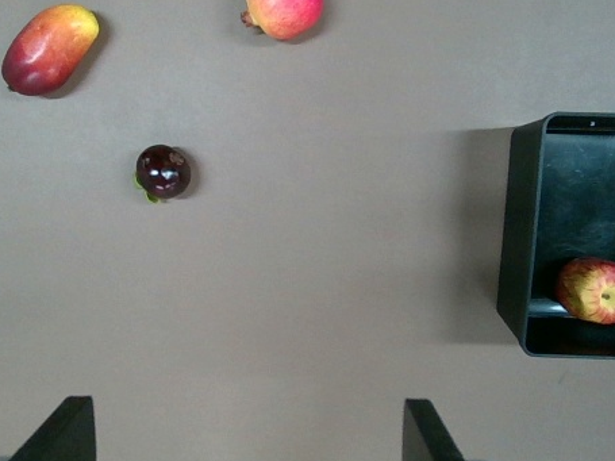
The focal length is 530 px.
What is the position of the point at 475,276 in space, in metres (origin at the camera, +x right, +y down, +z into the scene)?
(0.197, 0.054, 0.628)

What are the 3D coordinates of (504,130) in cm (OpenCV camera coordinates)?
(22.2, -11.3, 60.1)

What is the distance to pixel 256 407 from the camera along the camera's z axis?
655mm

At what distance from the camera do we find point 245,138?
60.4cm

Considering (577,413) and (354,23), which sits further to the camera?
(577,413)

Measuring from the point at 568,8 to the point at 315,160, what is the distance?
32.0 centimetres

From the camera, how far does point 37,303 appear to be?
636 millimetres

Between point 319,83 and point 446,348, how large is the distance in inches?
13.71

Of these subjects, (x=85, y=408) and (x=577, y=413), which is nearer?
(x=85, y=408)

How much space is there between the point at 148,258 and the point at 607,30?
1.906 feet

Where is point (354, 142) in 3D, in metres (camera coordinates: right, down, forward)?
(0.053, -0.101, 0.604)

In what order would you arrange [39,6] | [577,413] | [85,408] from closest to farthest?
[85,408]
[39,6]
[577,413]

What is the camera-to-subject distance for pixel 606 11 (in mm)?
581

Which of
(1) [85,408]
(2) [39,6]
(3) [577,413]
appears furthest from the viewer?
(3) [577,413]

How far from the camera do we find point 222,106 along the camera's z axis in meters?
0.598

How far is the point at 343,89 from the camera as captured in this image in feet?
1.951

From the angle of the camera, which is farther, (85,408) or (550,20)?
(550,20)

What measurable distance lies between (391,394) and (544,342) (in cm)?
19.1

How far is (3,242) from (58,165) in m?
0.121

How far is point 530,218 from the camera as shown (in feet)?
1.718

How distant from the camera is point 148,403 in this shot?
65.5 cm

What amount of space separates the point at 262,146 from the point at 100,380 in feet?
1.178

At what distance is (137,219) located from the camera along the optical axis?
61.9cm
